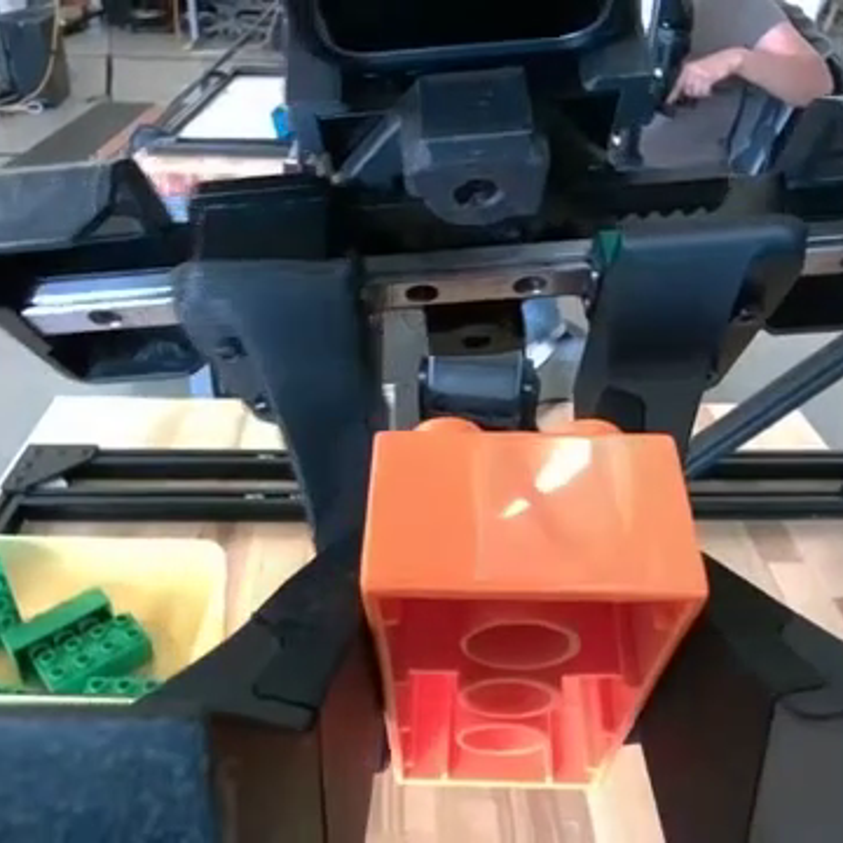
If I tell you to grab whichever is farther left in the image, which do you take, the orange block @ (535,588) or the green block @ (83,612)? Return JSON.
=> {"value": "the green block"}
Towing the orange block @ (535,588) and the green block @ (83,612) away from the lens together, is the green block @ (83,612) the trailing one? Return JSON.
=> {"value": "no"}
If the frame were rotated by one half-turn, where would the orange block @ (535,588) sit relative to the green block @ (83,612), left or right? Return JSON.
=> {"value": "left"}
Would someone who claims the yellow bin @ (160,574) lies left of the image centre be mistaken? Return JSON.
=> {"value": "no"}
